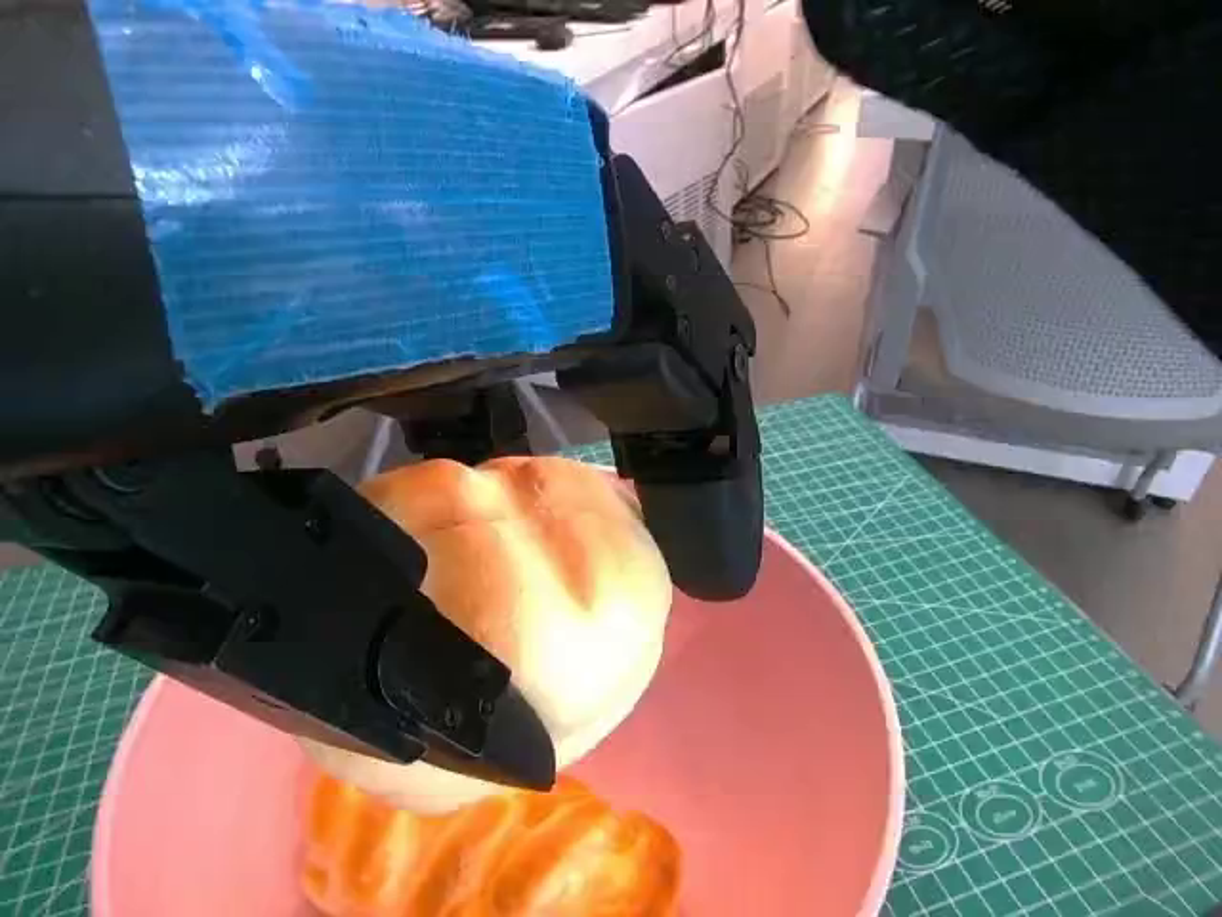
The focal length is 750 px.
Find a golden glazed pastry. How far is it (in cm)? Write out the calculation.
Location: (497, 862)
Endpoints: (306, 846), (676, 846)
Apparent size = 676 - 306 = 370 px
Physical size ≈ 10.1 cm
Depth = focal length · physical size / apparent size = 750 · 10.1 / 370 = 20.5 cm
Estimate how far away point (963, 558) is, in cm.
35.3
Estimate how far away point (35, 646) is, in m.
0.338
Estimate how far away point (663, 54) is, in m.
1.499
